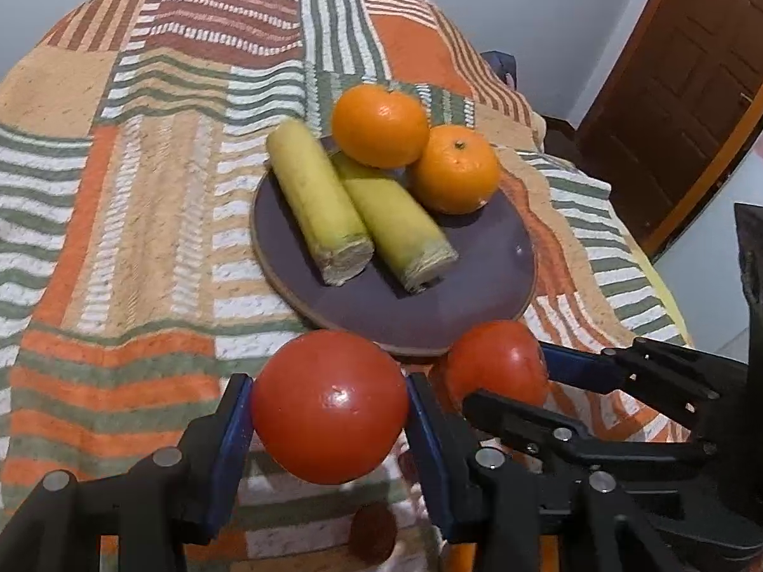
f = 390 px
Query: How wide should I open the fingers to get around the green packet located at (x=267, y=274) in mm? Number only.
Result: not in frame
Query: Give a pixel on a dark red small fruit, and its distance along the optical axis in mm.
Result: (x=372, y=531), 135 mm
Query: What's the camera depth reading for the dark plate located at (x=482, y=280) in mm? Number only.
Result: 244
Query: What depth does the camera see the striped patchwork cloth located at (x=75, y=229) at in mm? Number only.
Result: 224
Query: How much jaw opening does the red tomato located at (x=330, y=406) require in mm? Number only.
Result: 43
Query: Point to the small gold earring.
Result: small gold earring not visible
